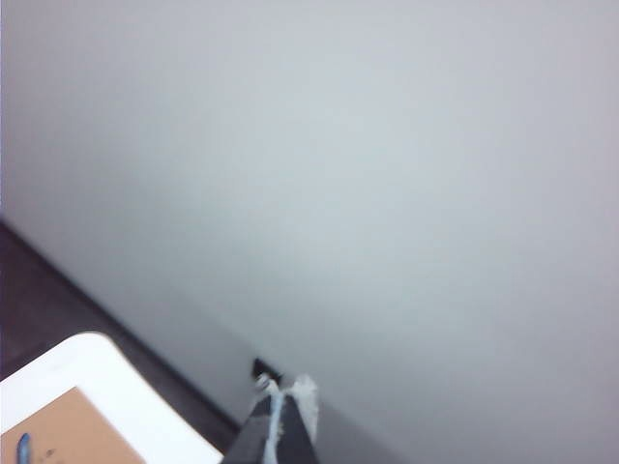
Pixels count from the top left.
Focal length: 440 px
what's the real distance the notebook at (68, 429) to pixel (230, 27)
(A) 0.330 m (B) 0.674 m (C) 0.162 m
(B) 0.674 m
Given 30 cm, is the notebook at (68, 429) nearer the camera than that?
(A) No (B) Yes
(A) No
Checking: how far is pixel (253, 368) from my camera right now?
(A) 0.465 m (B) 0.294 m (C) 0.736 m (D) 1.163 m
(D) 1.163 m
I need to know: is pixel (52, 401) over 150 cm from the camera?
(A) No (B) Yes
(A) No
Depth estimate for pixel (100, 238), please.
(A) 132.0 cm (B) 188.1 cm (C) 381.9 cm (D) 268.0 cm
(A) 132.0 cm
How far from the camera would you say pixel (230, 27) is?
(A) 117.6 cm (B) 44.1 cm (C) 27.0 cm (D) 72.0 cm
(D) 72.0 cm
